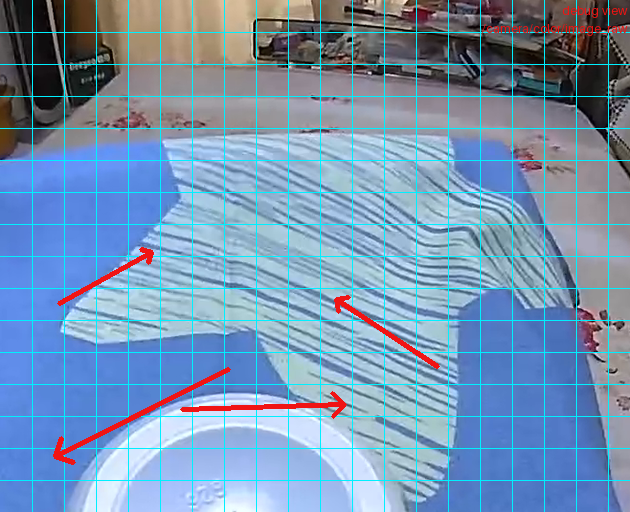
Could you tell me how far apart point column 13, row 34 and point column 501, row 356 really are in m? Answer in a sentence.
A string stretched from point column 13, row 34 to point column 501, row 356 would measure 2.40 m.
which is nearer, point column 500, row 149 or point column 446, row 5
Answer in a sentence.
Checking point column 500, row 149 against point column 446, row 5, the one with less depth is point column 500, row 149.
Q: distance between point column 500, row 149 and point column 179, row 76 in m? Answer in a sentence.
The distance from point column 500, row 149 to point column 179, row 76 is 2.20 m.
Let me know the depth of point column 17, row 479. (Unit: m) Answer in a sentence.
Point column 17, row 479 has a depth from the camera of 0.15 m.
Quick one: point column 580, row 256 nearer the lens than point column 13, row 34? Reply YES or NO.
YES.
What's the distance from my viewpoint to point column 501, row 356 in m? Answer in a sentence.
Seen from the camera, point column 501, row 356 lies at a depth of 0.19 m.
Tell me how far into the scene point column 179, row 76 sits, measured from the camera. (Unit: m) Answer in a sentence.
The camera depth at point column 179, row 76 is 2.28 m.
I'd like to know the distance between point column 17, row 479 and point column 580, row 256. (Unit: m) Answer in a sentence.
The real-world distance between point column 17, row 479 and point column 580, row 256 is approximately 1.29 m.
